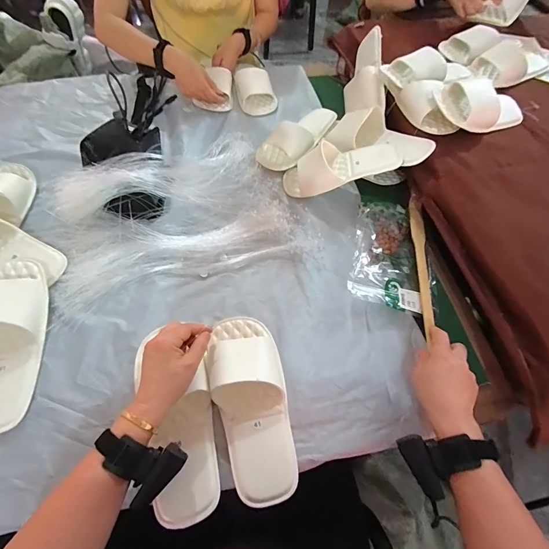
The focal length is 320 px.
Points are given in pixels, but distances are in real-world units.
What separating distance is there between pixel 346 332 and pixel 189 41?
3.008ft

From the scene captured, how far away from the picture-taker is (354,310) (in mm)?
552

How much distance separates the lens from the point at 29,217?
64.0cm

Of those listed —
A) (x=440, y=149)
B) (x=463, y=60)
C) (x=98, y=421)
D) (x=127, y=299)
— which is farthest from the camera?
(x=463, y=60)

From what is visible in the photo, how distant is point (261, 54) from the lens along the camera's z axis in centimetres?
204.2

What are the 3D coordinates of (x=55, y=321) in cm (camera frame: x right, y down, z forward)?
(-35.4, 7.6, 52.6)

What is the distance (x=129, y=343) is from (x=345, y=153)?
0.538 metres

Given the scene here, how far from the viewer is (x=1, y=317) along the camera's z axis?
48.5cm

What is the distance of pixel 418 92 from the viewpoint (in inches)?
25.32

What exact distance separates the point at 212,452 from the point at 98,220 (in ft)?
1.455

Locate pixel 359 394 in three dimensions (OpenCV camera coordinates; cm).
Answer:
(12.8, 18.0, 48.7)

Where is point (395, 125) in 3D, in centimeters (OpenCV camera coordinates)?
(25.4, -31.3, 68.1)

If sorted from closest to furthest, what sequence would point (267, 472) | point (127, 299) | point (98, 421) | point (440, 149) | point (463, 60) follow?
point (267, 472)
point (98, 421)
point (127, 299)
point (440, 149)
point (463, 60)

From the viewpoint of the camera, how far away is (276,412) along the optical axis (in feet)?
1.513

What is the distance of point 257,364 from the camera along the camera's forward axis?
47.3cm

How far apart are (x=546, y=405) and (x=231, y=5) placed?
111.1 centimetres

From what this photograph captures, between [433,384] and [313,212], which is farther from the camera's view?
[313,212]

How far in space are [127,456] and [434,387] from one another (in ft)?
1.254

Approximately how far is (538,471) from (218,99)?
1.386 meters

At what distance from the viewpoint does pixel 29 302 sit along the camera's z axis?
0.503 m

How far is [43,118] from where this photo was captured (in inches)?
29.81

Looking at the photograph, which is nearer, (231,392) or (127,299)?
(231,392)

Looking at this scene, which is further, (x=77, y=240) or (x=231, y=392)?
(x=77, y=240)
